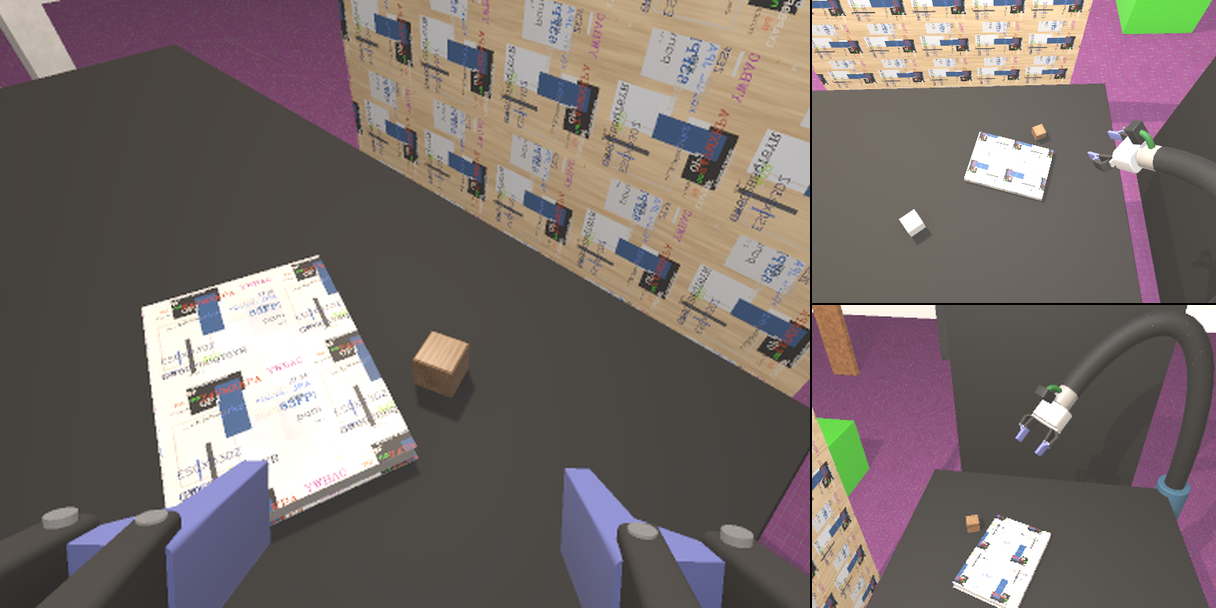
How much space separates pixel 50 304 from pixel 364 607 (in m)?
0.373

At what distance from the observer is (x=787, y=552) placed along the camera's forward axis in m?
0.817

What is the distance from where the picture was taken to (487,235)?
47.3cm

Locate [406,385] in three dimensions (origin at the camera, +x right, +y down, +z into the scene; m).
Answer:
(0.002, 0.060, 0.352)

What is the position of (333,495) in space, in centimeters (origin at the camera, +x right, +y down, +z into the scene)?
(-4.3, 11.8, 29.5)

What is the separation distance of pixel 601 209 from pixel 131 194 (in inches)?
25.69

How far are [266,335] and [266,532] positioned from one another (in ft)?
0.896

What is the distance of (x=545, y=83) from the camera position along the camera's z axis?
0.754 m

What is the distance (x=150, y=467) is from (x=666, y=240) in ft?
2.346

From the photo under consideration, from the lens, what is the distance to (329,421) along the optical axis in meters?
0.317

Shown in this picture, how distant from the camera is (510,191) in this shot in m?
0.928

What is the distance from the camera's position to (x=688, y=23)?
1.849 feet

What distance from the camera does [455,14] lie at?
83.1 centimetres

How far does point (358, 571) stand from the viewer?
0.263m

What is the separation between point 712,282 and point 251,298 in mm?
645

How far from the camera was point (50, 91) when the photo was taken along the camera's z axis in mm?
777

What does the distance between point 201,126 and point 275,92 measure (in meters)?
1.988

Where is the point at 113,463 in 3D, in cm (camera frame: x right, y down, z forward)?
(-18.7, 10.5, 32.6)
